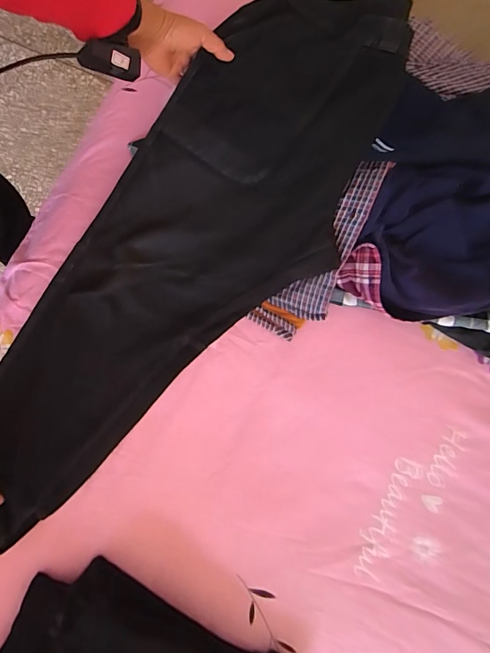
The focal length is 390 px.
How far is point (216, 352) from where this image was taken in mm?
627

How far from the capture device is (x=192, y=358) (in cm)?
61.9

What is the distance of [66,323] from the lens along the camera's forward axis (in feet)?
1.892

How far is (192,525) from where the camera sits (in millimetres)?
617

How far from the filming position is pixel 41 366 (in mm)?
577

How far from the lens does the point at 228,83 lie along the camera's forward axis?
1.591 ft

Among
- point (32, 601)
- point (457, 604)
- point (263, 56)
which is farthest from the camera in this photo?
point (457, 604)

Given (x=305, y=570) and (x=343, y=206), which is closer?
(x=343, y=206)

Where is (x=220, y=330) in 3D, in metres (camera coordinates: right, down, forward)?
(-0.044, -0.004, 0.620)

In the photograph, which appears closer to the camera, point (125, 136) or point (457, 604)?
point (125, 136)

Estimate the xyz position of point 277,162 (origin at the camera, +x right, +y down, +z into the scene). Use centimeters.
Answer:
(4.4, -23.7, 52.8)

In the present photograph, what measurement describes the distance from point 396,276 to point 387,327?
0.092m

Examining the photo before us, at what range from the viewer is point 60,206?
0.594 m

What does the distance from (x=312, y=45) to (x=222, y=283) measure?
354mm

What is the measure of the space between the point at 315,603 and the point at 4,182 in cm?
85.1

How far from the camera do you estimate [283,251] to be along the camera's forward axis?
0.563m

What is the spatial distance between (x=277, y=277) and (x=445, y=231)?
23.7 centimetres

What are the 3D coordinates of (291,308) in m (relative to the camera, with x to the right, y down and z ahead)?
(0.065, -0.039, 0.626)

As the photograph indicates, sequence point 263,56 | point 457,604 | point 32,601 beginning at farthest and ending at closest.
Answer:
1. point 457,604
2. point 32,601
3. point 263,56

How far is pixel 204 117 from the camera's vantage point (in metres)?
0.505

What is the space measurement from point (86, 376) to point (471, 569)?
0.586m

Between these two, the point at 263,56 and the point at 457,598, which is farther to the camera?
the point at 457,598

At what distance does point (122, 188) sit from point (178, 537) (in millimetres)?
506
